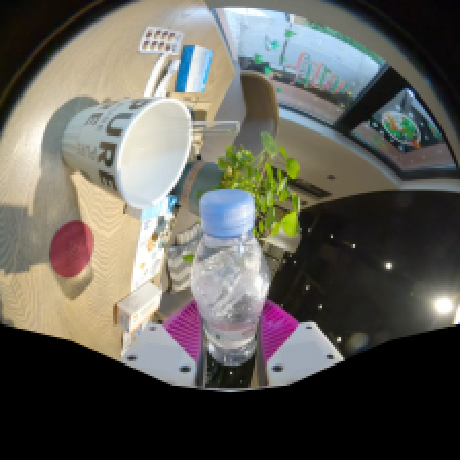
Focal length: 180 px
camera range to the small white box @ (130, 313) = 325 mm
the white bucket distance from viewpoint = 89 mm
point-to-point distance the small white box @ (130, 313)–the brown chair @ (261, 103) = 1380 mm
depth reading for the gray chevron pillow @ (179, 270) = 1199 mm
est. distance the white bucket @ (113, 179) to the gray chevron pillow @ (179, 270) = 1189 mm
